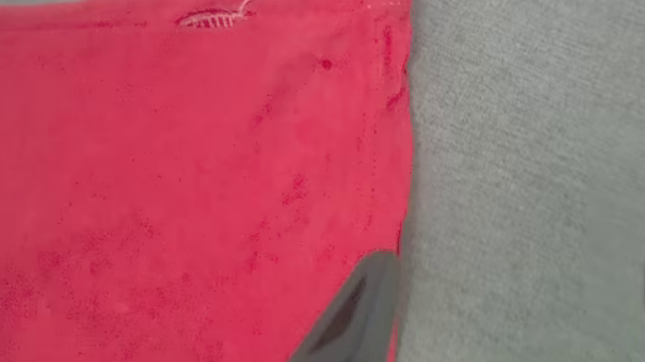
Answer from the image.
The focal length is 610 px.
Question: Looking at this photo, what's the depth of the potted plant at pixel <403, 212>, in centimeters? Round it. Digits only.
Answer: not in frame

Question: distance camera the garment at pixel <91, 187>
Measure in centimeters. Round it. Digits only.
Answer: 24

